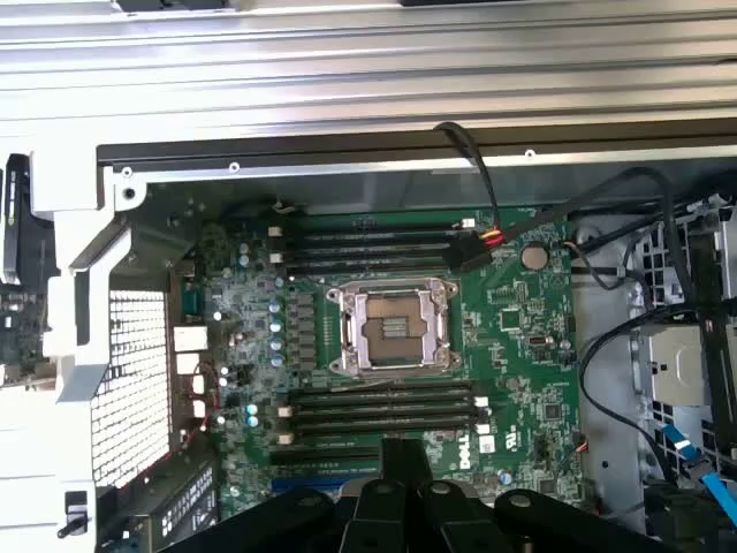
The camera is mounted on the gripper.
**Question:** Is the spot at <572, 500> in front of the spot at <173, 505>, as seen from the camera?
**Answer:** no

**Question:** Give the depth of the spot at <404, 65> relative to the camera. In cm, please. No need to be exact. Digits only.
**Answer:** 39

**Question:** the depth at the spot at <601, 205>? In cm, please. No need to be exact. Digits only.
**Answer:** 35

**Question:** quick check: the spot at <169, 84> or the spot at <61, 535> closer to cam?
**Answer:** spot at <61, 535>

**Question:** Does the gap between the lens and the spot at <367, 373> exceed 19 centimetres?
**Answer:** yes

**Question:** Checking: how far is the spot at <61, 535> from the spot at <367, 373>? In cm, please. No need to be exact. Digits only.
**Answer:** 21

